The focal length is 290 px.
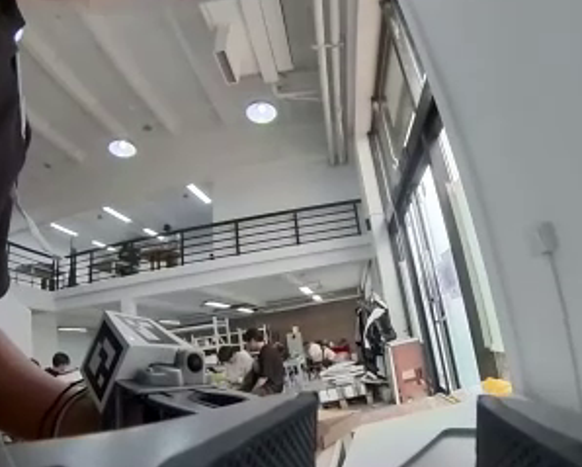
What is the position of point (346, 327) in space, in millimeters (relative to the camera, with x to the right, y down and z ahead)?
(1007, 1804, 5423)

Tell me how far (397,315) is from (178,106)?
5.19m

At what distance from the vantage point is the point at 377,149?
4566 mm

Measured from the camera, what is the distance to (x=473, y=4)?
808mm

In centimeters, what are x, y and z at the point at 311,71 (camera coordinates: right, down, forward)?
(21.4, -262.8, 456.1)

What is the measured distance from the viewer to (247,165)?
19.313 feet

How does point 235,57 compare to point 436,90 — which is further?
point 235,57

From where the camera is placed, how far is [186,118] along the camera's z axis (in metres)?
5.64

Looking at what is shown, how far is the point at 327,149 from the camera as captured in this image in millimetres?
5699

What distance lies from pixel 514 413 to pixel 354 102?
4744 mm

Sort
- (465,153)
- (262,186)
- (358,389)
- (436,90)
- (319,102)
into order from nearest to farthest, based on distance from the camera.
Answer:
(465,153) < (436,90) < (358,389) < (319,102) < (262,186)

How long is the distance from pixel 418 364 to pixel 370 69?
397.6 cm

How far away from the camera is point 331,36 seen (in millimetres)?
3583

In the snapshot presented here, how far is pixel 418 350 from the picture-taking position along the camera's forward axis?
3109 millimetres

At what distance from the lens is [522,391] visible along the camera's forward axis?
747 millimetres

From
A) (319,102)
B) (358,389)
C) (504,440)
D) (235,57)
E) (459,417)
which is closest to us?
(504,440)

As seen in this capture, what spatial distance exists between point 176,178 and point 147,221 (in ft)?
3.50

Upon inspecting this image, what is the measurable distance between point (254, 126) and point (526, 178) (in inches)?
223.72

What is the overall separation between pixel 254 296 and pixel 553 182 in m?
5.69

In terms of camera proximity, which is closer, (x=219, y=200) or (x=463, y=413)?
(x=463, y=413)

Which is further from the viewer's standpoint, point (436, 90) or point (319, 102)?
point (319, 102)

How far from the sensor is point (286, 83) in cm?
477.6

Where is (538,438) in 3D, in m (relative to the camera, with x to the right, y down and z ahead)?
(0.055, 0.050, 0.044)
